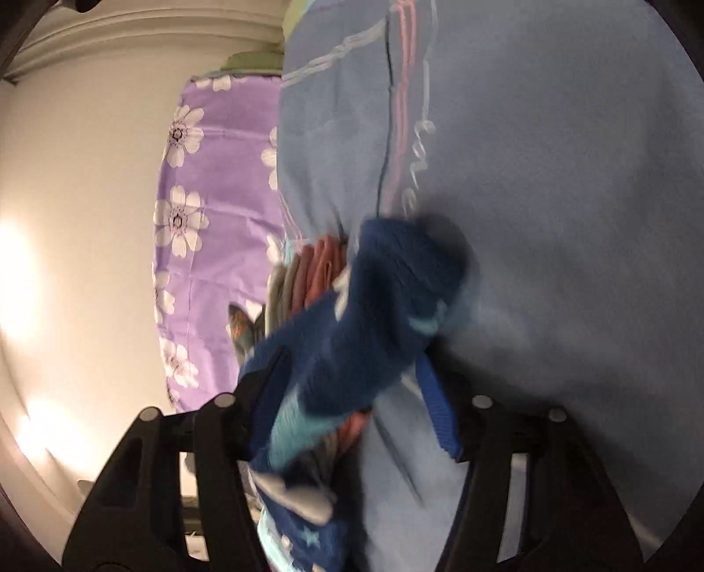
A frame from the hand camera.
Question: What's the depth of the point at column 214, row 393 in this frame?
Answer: about 96.5 centimetres

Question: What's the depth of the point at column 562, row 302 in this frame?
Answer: about 6.8 centimetres

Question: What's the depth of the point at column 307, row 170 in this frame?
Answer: about 39.1 centimetres

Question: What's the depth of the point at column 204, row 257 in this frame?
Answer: about 83.5 centimetres

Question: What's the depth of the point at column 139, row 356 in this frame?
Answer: about 94.7 centimetres

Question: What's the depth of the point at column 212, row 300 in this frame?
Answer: about 86.6 centimetres

